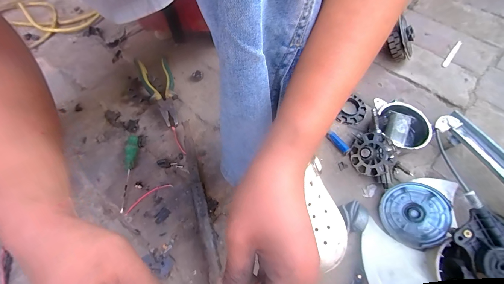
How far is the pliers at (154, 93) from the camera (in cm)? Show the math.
Opposite edges: (135, 60), (176, 127)
Real span across the line of sight ≈ 17.4 cm
Apparent span = √((176 - 135)² + (127 - 60)²) = 79 px
Focal length ≈ 230 px
Depth = focal length × real span / apparent span = 230 × 17.4 / 79 = 50.7 cm
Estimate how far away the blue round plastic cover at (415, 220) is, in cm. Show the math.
Opposite edges: (379, 215), (452, 215)
Real span across the line of sight ≈ 12.0 cm
Apparent span = 452 - 379 = 73 px
Depth = focal length × real span / apparent span = 230 × 12.0 / 73 = 37.8 cm
